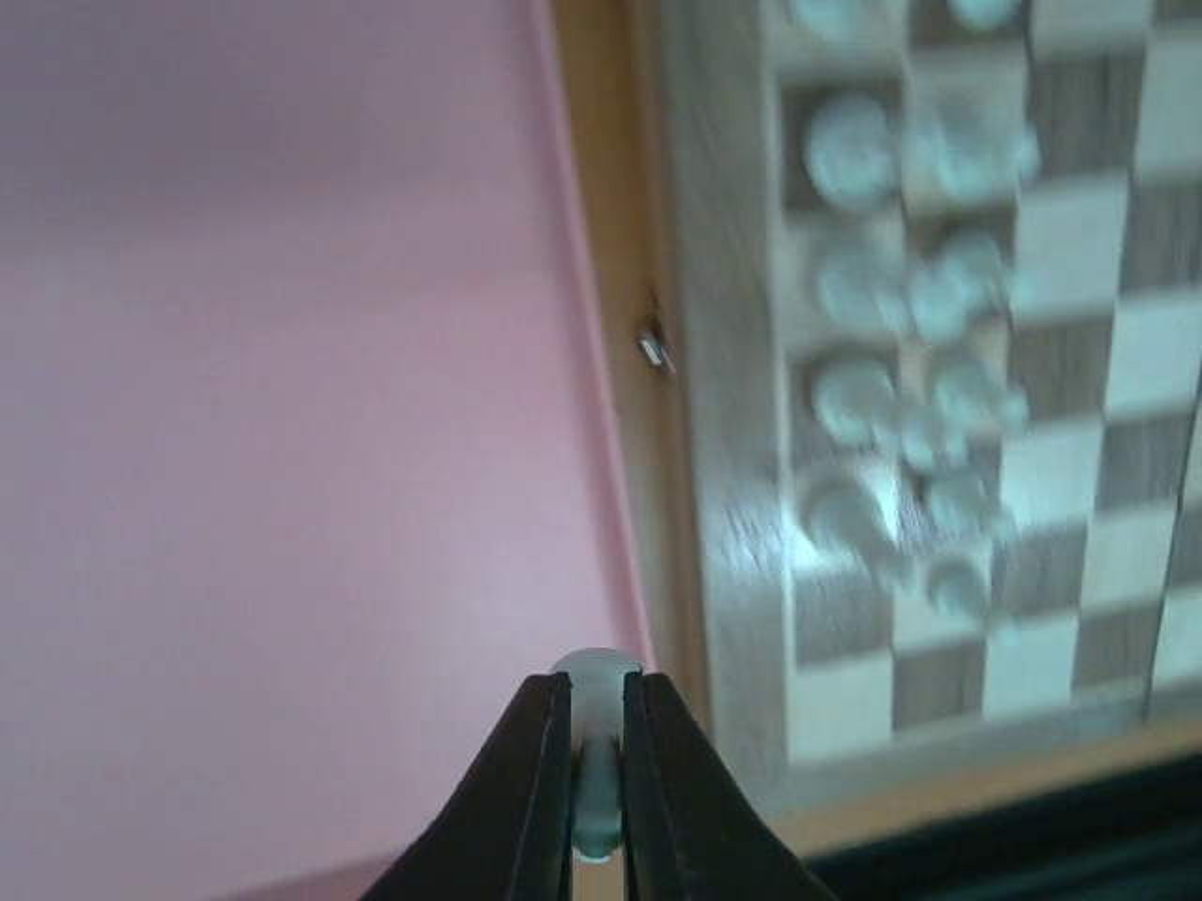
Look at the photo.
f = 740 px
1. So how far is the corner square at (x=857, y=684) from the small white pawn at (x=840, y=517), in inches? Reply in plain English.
Measured in 3D, the distance from the corner square at (x=857, y=684) to the small white pawn at (x=840, y=517) is 2.1 in.
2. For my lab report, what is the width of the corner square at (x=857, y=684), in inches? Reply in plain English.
In reality, the corner square at (x=857, y=684) is 1.2 in wide.
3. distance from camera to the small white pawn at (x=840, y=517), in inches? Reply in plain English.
Along the camera's viewing axis, the small white pawn at (x=840, y=517) is 7.6 in out.
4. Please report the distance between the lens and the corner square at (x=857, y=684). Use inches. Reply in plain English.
The corner square at (x=857, y=684) appears at a camera distance of 8.3 in.
